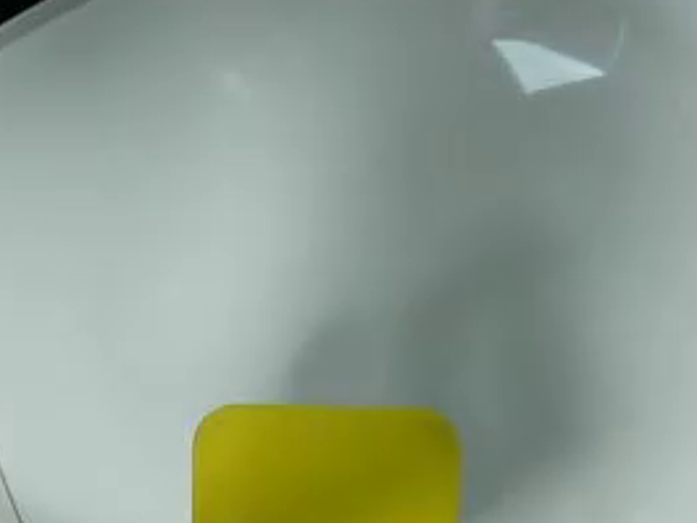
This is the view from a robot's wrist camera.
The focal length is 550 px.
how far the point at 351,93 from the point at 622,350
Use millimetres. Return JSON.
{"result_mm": 126}
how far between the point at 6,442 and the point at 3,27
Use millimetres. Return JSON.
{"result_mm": 182}
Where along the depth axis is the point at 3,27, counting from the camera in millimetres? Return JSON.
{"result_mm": 202}
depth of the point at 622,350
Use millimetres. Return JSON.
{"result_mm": 168}
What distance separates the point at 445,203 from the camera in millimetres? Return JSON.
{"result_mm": 179}
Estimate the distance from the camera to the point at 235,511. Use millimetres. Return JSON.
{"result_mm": 82}
